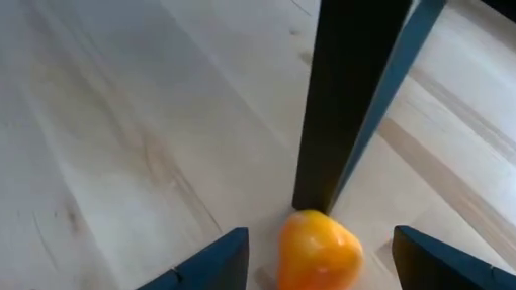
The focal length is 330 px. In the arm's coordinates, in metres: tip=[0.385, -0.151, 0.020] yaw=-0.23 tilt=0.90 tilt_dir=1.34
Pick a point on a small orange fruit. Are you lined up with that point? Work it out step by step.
Small orange fruit: pixel (318, 258)
Where the gripper would land if lowered straight down: (327, 239)
Error right in the picture ≈ -0.003 m
Error up in the picture ≈ -0.006 m
Picture right, in the arm's axes = (cos(yaw), sin(yaw)) = (cos(-0.23), sin(-0.23)) = (0.974, -0.228)
Picture up, in the arm's axes = (-sin(yaw), cos(yaw)) = (0.228, 0.974)
Move = error right * picture right + error up * picture up = -0.003 * (0.974, -0.228) + (-0.006) * (0.228, 0.974) = (-0.004, -0.005) m
New position = tip + move = (0.385, -0.151) + (-0.004, -0.005) = (0.381, -0.156) m
Length of the move = sqrt((-0.004)^2 + (-0.005)^2) = 0.006 m
Lined up (within 0.02 m)? 0.006 < 0.02, so yes
